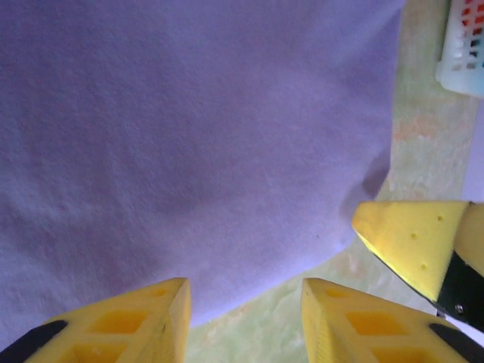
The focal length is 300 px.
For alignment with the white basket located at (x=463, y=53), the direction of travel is right.
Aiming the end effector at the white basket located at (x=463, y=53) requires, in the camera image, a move up.
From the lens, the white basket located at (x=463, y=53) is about 30 cm away.
